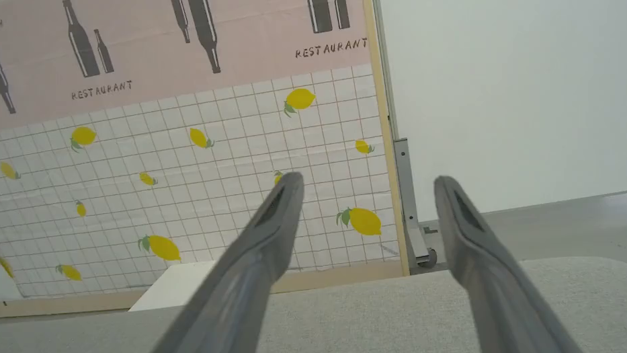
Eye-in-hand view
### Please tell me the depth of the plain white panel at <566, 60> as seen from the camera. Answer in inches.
32.5 inches, roughly.

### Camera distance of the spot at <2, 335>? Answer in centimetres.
The camera is 50.5 centimetres from the spot at <2, 335>.

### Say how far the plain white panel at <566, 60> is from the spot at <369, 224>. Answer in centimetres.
They're about 71.9 centimetres apart.

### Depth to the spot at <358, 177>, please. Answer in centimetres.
85.1 centimetres or so.

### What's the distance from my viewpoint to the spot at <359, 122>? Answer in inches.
Roughly 31.6 inches from the viewpoint.

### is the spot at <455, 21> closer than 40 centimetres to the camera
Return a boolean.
False

